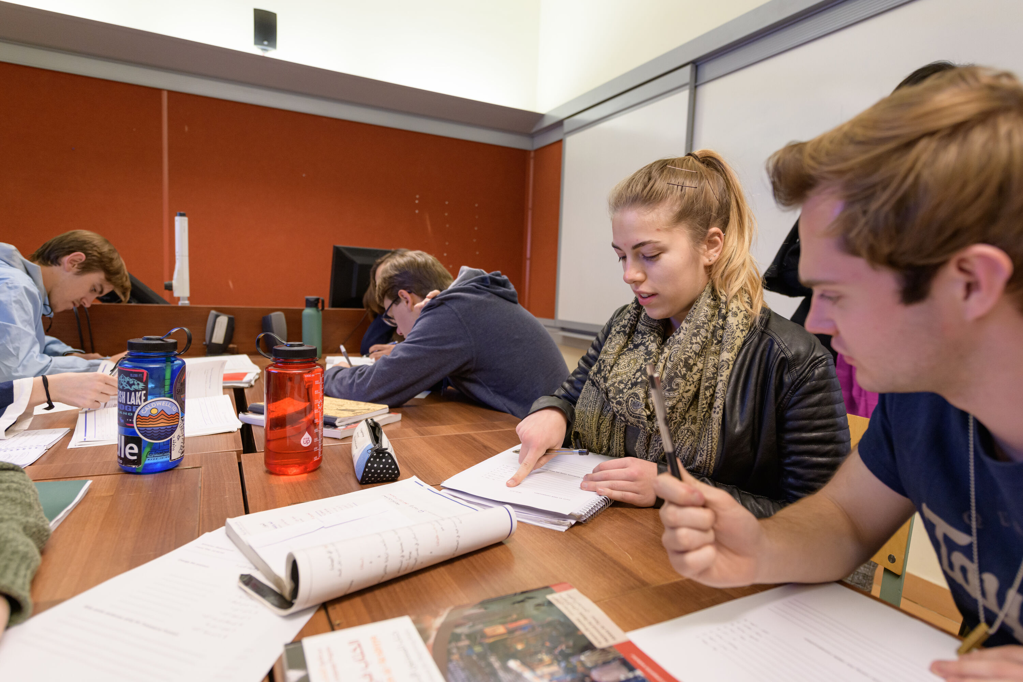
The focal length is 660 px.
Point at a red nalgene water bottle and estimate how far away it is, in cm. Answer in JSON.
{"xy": [293, 408], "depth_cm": 98.4}
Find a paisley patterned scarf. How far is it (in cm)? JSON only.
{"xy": [679, 380], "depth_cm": 109.7}
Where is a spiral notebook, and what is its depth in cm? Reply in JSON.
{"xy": [535, 491], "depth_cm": 95.0}
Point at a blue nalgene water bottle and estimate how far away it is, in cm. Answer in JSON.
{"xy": [151, 404], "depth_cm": 91.9}
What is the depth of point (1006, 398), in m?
0.62
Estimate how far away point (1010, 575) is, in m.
0.66
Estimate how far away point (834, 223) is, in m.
0.62
